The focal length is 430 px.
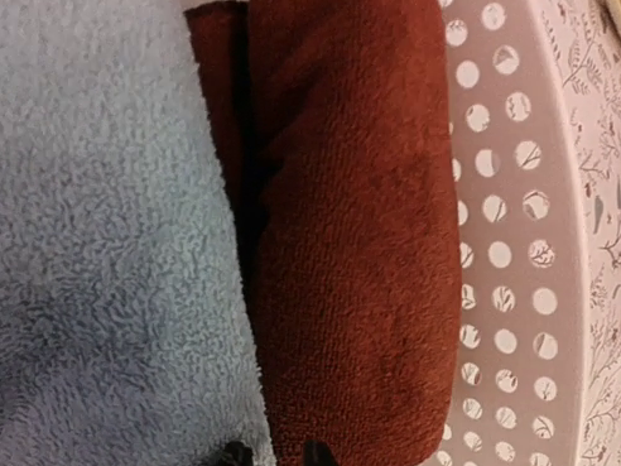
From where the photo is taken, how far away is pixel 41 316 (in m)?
0.076

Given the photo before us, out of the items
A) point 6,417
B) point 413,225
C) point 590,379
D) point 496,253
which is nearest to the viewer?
point 6,417

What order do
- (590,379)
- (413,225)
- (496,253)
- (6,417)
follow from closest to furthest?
(6,417) → (413,225) → (496,253) → (590,379)

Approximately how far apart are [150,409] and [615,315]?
38.2 centimetres

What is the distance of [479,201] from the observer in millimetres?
131

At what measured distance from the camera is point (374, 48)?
9.4cm

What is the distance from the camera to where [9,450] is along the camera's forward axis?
72mm

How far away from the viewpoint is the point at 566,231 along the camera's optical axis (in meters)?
0.108

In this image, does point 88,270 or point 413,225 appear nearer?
point 88,270

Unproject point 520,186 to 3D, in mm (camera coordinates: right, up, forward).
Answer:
(63, 14, 118)

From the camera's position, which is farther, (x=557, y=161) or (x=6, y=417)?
(x=557, y=161)

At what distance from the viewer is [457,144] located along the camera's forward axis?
0.134 meters

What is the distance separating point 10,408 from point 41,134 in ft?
0.198

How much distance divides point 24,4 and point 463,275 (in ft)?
0.484

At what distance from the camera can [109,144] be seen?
78mm

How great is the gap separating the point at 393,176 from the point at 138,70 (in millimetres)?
62

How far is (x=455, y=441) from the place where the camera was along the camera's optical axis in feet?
0.491

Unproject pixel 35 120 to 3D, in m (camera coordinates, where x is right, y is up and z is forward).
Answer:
(-0.055, 0.023, 0.073)

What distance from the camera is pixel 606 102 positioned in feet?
1.045

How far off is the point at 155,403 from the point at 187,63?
2.91 inches

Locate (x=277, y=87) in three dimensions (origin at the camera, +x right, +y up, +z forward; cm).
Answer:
(-0.8, 3.6, 10.4)

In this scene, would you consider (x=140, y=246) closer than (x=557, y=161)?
Yes

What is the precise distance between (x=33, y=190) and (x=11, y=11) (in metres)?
0.040
